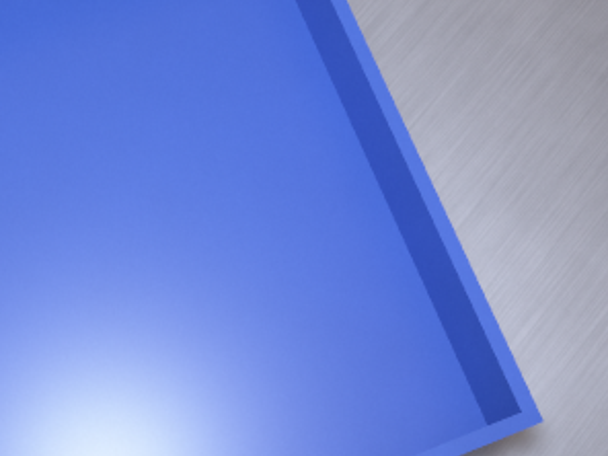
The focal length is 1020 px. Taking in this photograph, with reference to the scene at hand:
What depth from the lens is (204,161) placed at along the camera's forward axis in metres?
0.347

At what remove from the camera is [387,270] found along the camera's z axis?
13.33 inches

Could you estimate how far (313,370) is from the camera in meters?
0.328

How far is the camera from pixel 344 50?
325 millimetres

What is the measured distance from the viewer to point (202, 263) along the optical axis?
33.7cm

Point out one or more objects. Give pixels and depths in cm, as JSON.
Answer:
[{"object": "tray", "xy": [79, 251], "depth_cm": 33.6}]
